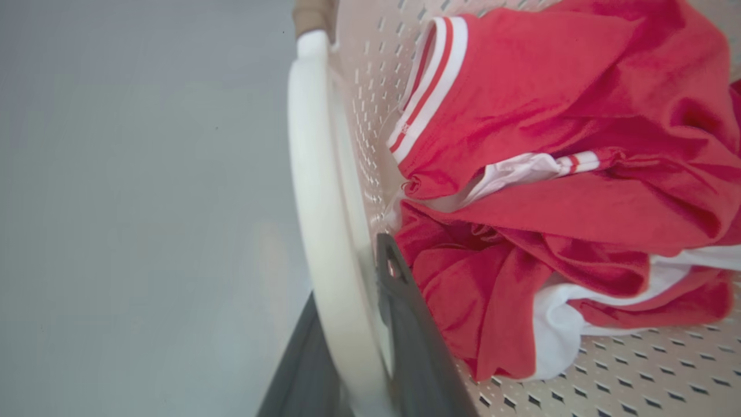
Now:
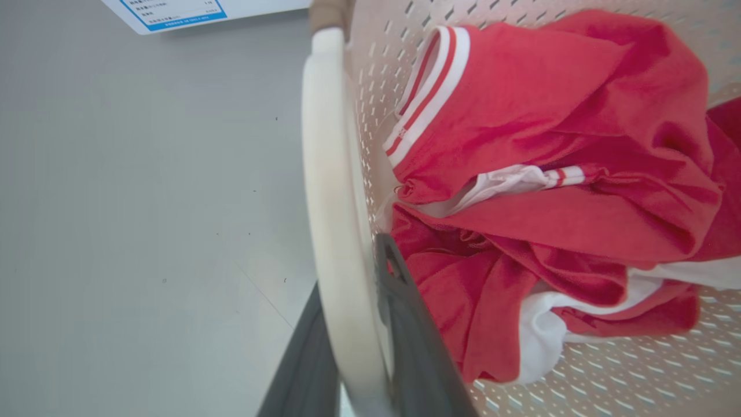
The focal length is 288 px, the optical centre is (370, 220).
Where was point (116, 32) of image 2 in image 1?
out of view
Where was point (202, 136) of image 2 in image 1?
[246, 48]
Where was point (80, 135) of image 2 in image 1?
[178, 48]
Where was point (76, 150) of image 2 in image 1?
[176, 56]
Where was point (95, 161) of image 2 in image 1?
[188, 61]
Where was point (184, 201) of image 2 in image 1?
[237, 81]
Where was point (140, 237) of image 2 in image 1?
[213, 100]
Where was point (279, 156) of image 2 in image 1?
[288, 57]
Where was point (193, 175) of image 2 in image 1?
[241, 68]
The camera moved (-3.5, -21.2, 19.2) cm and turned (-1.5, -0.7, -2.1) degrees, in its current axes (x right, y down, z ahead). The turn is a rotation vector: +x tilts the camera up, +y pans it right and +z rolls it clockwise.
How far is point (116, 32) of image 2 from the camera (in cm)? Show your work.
Same point in image 1: out of view, so can't triangulate
Depth ≈ 22.9 cm
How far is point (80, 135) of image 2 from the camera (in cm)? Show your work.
Same point in image 1: (178, 48)
Lens distortion: too large to triangulate
Depth ≈ 22.5 cm
